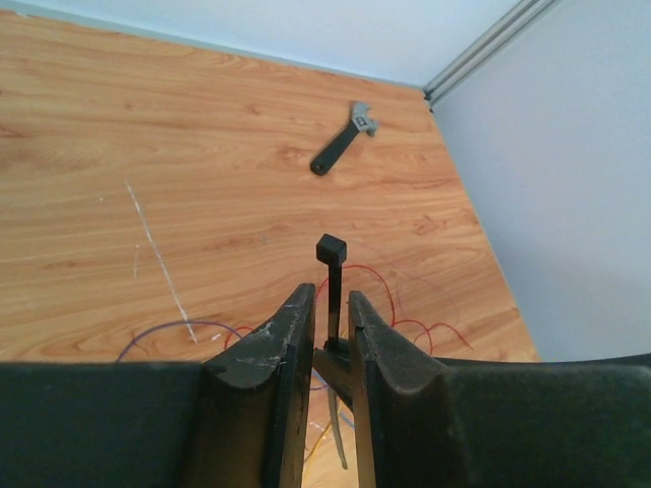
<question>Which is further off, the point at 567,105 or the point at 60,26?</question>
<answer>the point at 567,105</answer>
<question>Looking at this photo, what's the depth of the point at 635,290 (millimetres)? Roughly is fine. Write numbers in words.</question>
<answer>six hundred eleven millimetres</answer>
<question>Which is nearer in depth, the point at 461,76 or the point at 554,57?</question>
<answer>the point at 554,57</answer>
